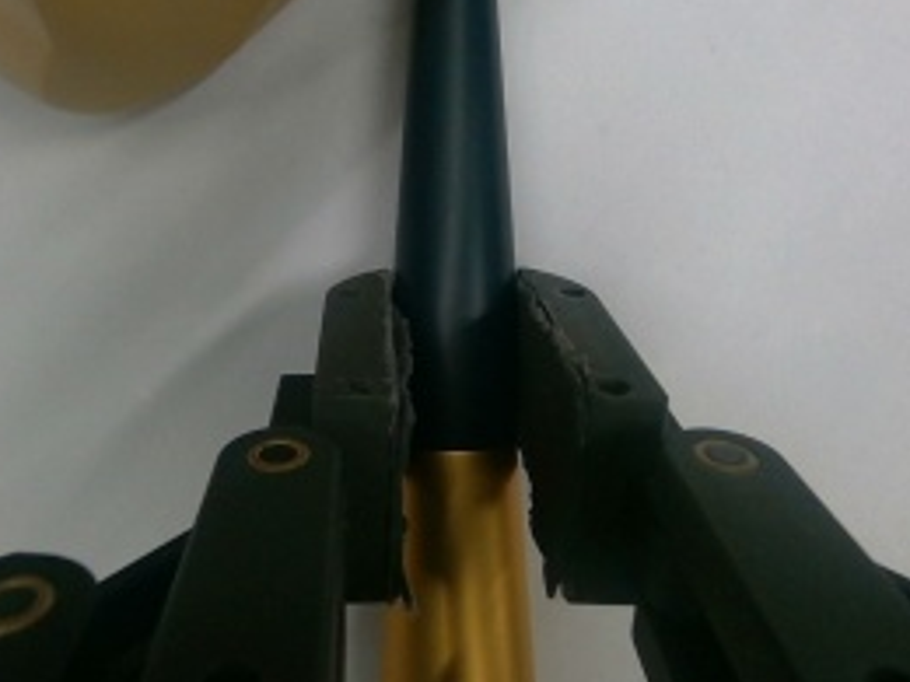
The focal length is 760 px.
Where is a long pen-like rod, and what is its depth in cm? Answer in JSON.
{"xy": [453, 285], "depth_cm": 8.5}
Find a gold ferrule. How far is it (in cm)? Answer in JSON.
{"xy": [456, 641], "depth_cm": 7.8}
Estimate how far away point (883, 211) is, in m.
0.12
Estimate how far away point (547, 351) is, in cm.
7.7
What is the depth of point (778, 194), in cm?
11.6
